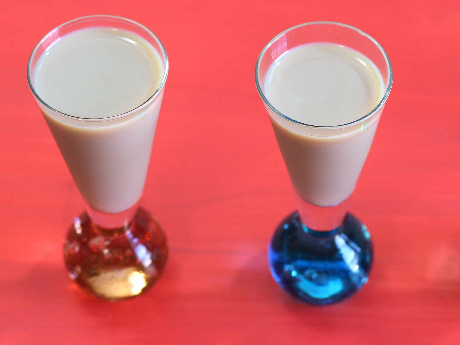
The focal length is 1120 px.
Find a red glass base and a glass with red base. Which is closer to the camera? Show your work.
Red glass base: at (115, 255), depth ≈ 44.0 cm
Glass with red base: at (105, 144), depth ≈ 37.8 cm
Compare the depths: 37.8 < 44.0
Answer: glass with red base
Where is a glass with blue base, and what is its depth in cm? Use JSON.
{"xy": [322, 176], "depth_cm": 38.9}
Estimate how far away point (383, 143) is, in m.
0.48
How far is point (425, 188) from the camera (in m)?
0.46
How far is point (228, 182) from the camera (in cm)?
46.3
